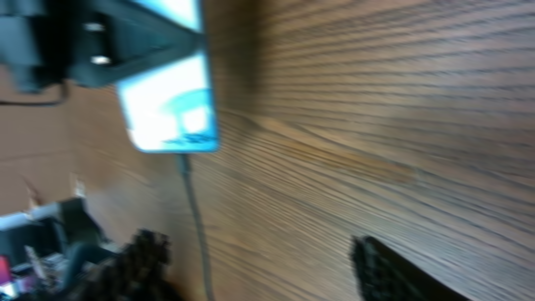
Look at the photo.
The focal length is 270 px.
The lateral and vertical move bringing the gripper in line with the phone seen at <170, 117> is 75mm left and 5mm up.
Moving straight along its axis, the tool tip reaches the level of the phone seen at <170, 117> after 133mm.
